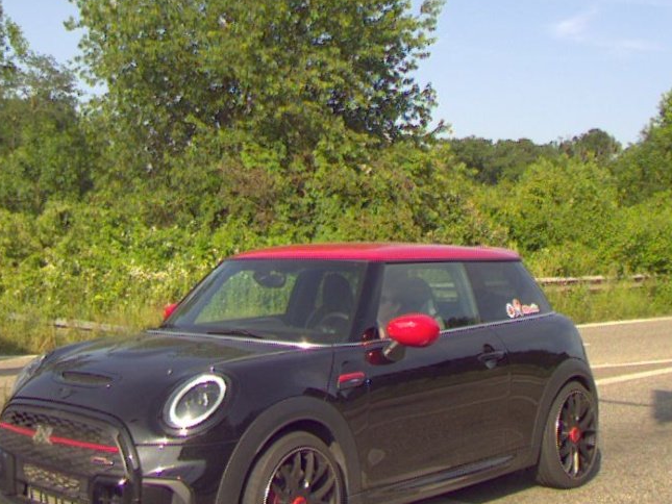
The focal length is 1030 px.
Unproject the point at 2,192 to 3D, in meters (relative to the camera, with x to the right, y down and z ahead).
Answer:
(-13.98, -2.39, 41.89)

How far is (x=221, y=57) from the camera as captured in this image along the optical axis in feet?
69.6

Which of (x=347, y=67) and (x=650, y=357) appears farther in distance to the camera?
(x=347, y=67)

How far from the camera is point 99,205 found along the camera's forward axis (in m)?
20.1

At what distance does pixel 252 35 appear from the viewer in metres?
21.2

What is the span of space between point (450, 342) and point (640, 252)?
19.2 metres

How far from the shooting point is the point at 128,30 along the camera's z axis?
2136 cm

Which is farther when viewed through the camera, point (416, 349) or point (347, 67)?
point (347, 67)

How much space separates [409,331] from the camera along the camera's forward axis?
541 centimetres

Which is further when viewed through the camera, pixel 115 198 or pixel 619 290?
pixel 115 198

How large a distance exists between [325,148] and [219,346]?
675 inches

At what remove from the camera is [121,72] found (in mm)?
21911

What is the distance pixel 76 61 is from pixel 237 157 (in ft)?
13.6

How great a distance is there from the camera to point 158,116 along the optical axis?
81.2 feet

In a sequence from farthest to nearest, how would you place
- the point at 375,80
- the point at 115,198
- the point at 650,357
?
the point at 115,198
the point at 375,80
the point at 650,357

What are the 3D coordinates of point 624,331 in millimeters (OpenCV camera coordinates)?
(4762, 1289, 18825)

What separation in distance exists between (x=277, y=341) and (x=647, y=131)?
52.7 metres

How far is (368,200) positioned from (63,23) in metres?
8.16

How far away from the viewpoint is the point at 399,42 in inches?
982

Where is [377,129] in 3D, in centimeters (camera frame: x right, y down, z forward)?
(92, -282, 2531)

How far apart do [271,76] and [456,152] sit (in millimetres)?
5508

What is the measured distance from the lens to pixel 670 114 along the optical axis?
55366 mm

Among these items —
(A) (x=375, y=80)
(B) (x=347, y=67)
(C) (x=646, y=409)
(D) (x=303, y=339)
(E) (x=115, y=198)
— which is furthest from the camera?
(E) (x=115, y=198)
